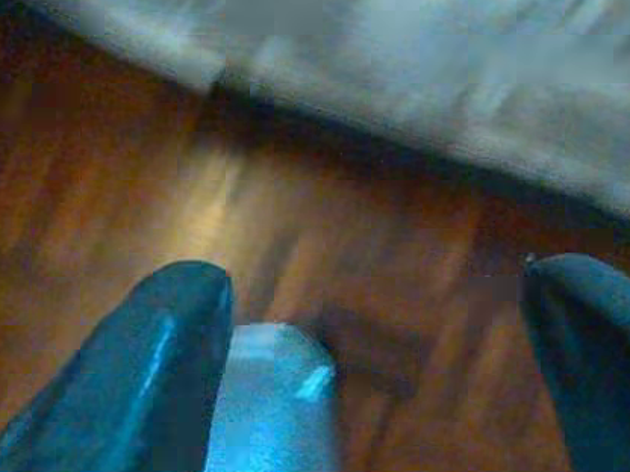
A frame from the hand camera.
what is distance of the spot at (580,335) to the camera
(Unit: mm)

80 mm

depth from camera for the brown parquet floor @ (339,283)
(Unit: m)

0.644 m

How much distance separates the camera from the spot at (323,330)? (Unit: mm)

644 mm

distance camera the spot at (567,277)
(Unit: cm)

8.6 cm

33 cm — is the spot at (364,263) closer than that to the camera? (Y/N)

N

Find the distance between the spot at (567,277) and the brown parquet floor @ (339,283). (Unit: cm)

56.0 cm

